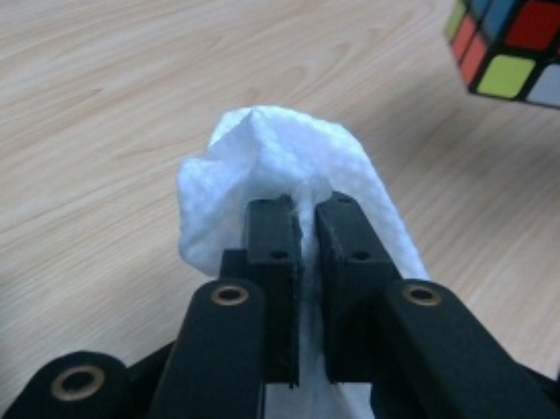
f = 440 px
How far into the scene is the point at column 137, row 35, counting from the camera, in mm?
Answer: 304
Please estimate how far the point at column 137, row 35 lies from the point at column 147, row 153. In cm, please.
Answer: 12.1
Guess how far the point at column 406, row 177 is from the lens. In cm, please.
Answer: 24.2
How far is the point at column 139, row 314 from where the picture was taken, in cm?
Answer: 17.4
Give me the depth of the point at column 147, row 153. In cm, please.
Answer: 23.1
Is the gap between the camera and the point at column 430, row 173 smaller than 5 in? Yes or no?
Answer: no
